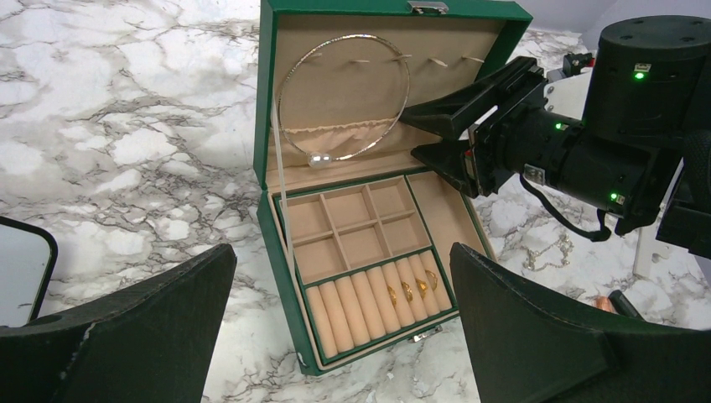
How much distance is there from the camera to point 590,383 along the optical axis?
0.203 ft

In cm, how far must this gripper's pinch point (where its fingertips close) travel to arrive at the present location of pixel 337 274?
19.3

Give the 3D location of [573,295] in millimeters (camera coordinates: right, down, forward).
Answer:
(301, 125, 503)

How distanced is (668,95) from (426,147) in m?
0.21

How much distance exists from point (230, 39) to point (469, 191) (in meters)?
0.36

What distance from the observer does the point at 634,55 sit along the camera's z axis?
198mm

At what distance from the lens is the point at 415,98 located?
35.2 centimetres

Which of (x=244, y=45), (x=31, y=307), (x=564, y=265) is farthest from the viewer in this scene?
(x=564, y=265)

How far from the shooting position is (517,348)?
0.09 metres

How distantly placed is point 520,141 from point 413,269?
0.16 m

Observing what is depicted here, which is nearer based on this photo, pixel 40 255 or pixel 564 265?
pixel 40 255

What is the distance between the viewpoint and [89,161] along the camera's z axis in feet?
1.16

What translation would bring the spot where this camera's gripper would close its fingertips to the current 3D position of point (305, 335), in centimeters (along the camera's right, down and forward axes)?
(-3.8, 9.1, 15.8)

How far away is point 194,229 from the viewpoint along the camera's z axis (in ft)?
1.19

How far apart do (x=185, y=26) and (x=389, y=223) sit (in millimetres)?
353

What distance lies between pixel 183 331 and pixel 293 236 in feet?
0.81

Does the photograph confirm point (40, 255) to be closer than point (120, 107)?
Yes

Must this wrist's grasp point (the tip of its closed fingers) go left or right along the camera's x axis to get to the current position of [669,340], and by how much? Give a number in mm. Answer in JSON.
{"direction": "right", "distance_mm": 47}

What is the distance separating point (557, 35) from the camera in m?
0.76

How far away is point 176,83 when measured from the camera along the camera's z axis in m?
0.41

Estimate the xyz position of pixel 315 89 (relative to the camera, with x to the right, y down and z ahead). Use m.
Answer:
(-0.035, -0.094, 0.293)

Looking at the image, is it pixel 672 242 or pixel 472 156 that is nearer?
pixel 672 242

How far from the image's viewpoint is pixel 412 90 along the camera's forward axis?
34.2cm

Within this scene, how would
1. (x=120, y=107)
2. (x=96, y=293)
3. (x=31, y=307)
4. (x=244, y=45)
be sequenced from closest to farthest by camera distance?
1. (x=31, y=307)
2. (x=96, y=293)
3. (x=120, y=107)
4. (x=244, y=45)

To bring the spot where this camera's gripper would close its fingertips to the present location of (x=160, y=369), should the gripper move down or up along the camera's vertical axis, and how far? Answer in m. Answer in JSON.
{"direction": "down", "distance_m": 0.023}

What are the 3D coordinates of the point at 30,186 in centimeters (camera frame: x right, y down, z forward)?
(-30.0, -1.7, 32.8)

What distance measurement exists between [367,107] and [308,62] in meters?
0.08
